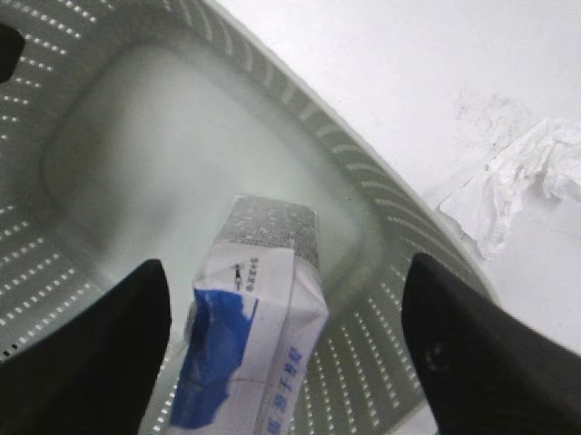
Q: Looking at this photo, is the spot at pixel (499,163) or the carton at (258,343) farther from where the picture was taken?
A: That's the spot at pixel (499,163).
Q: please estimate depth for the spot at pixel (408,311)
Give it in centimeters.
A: Looks like 11.7 centimetres.
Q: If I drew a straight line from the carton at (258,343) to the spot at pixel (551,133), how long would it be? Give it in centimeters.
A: That's roughly 21.9 centimetres.
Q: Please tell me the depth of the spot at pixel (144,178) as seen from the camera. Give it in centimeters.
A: It's 28.2 centimetres away.
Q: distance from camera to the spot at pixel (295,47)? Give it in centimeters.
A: 27.3 centimetres, roughly.
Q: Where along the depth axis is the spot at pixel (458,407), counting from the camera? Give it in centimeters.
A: Approximately 9.0 centimetres.
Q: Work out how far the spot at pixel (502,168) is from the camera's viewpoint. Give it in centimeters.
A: It's about 26.2 centimetres away.
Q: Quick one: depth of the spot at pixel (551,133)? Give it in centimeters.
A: The spot at pixel (551,133) sits about 25.3 centimetres away.
